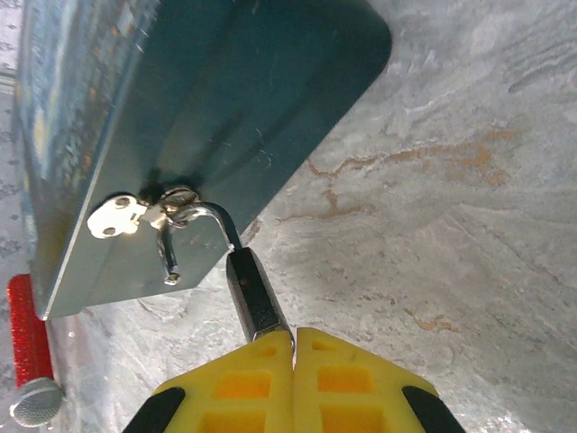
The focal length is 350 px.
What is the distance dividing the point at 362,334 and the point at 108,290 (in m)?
0.111

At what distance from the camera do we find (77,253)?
0.393ft

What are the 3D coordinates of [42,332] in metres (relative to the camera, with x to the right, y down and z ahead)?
(-0.346, 0.162, 0.488)

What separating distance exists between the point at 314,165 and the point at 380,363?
8.1cm

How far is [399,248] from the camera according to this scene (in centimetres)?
11.0

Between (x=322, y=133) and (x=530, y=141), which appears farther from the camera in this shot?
(x=322, y=133)

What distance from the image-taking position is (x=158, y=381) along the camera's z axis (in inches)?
9.47

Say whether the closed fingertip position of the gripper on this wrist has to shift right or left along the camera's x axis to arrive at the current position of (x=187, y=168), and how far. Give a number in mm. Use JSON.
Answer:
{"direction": "left", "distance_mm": 32}

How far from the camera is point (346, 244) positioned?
0.125m

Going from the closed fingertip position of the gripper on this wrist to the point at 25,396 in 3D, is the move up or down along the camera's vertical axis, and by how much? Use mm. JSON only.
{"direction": "down", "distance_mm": 176}

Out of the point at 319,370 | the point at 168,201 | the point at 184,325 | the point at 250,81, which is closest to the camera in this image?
the point at 319,370

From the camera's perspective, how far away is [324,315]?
133 mm

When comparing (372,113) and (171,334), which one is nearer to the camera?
(372,113)

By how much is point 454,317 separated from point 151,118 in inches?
3.83

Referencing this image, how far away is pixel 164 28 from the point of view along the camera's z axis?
0.070m

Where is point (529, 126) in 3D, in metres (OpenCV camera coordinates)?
(0.059, -0.022, 0.085)

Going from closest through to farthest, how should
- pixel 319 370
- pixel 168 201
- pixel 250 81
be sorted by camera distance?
pixel 319 370 < pixel 250 81 < pixel 168 201

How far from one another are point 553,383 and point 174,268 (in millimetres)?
114

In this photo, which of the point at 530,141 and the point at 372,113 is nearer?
the point at 530,141

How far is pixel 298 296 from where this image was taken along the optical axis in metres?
0.143

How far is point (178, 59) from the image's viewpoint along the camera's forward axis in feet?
0.254

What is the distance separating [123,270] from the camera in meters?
0.145

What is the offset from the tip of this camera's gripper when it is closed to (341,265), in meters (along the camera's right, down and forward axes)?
(0.018, -0.018, 0.034)

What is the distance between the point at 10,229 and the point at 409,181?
80.2 centimetres

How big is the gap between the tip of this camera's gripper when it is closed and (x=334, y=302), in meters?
0.039

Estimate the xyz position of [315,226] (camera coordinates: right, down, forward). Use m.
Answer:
(0.010, 0.004, 0.136)

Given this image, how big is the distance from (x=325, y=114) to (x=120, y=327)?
265mm
